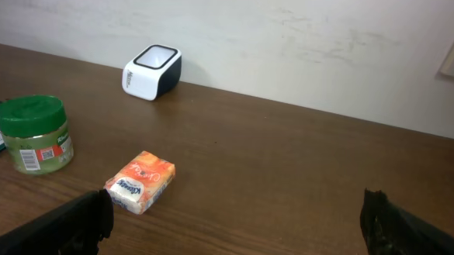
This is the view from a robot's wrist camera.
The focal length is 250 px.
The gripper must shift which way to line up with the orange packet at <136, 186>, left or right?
left
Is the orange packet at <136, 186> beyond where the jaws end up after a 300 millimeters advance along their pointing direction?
no
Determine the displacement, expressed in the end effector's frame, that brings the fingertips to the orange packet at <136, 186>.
left by 110 millimeters; down by 126 millimeters; forward by 158 millimeters
